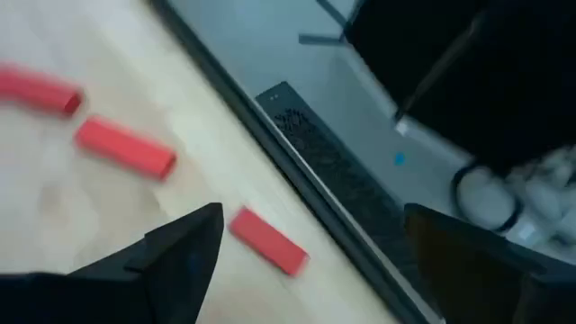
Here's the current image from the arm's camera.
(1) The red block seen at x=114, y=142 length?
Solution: 0.09 metres.
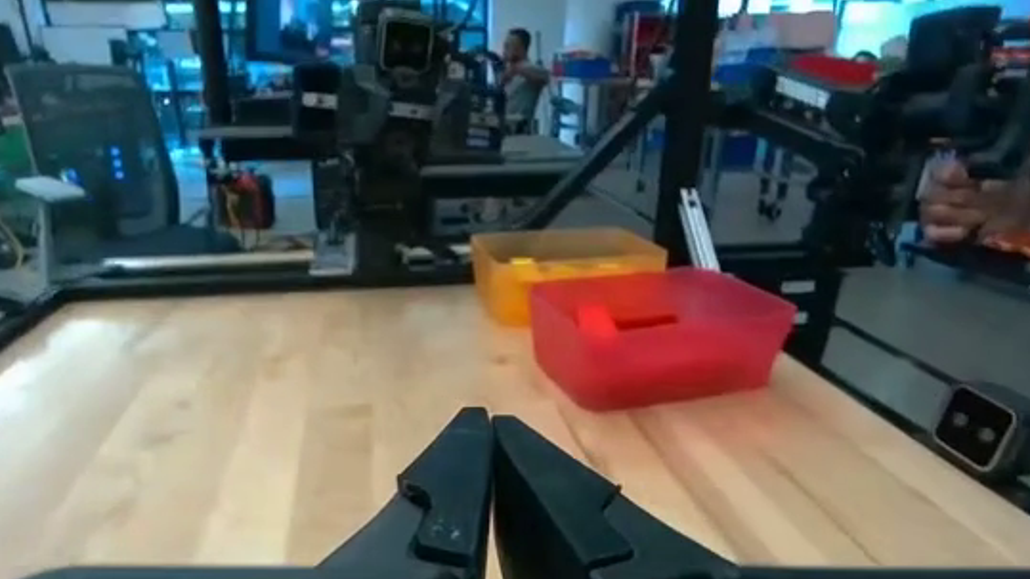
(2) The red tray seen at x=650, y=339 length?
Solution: 0.20 metres.
